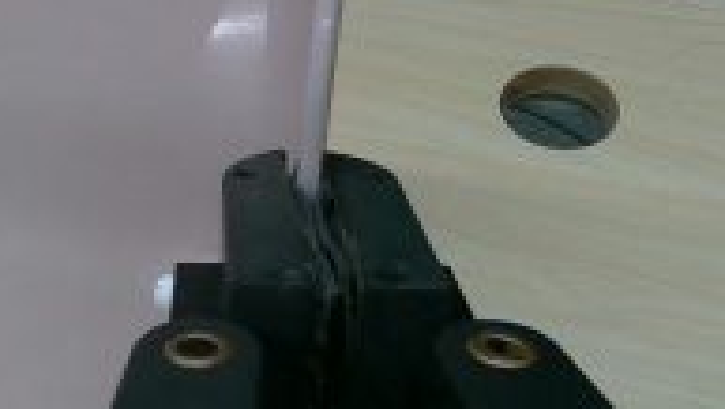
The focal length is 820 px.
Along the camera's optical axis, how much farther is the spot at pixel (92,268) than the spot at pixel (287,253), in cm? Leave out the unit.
7.3

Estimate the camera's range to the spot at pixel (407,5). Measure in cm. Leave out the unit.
42.0

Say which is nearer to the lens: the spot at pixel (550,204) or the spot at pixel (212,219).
spot at pixel (212,219)

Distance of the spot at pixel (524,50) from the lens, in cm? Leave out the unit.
39.8

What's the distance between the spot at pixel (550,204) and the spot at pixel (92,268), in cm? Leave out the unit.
23.0

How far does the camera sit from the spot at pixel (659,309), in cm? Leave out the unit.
32.0

